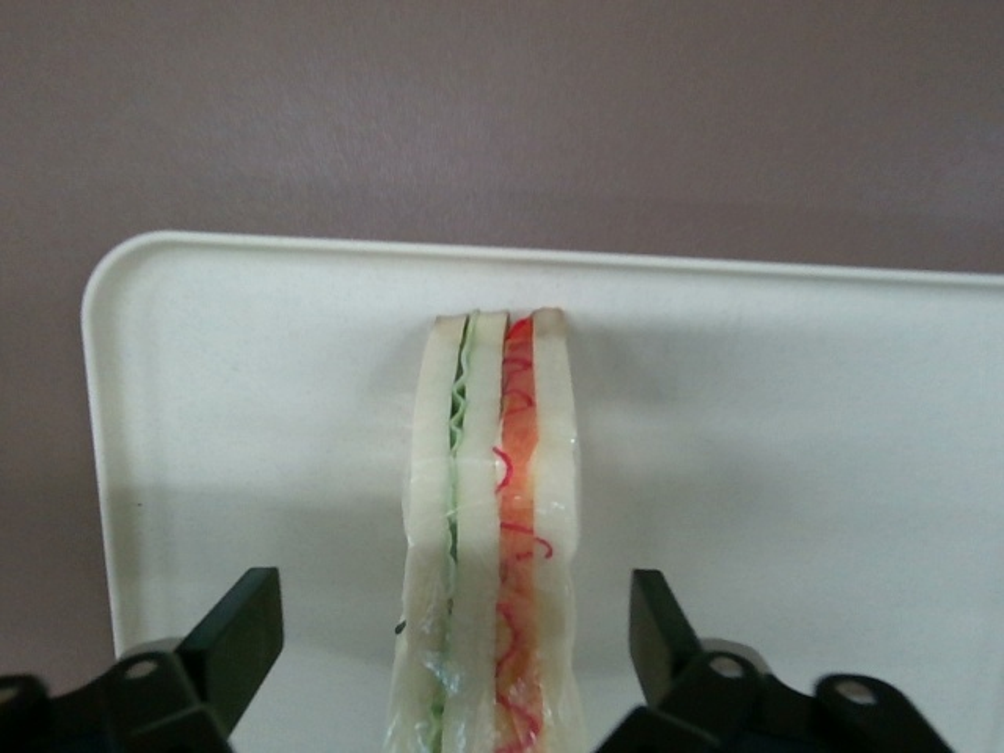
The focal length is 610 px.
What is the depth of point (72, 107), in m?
0.207
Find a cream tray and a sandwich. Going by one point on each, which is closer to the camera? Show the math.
Cream tray: at (816, 425), depth ≈ 22.9 cm
Sandwich: at (499, 535), depth ≈ 15.8 cm
Compare the depths: 15.8 < 22.9
Closer: sandwich
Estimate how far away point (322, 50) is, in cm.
20.3
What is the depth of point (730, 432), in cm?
22.9
